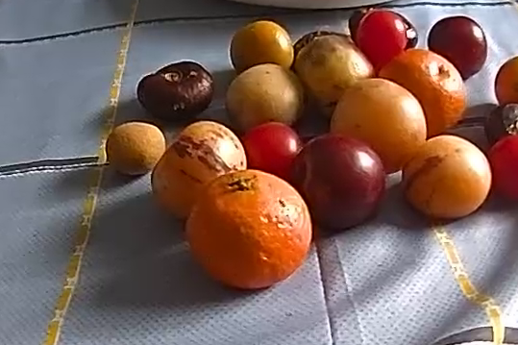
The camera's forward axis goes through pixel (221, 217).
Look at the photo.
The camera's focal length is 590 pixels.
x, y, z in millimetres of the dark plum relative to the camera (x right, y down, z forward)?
147, -100, 329
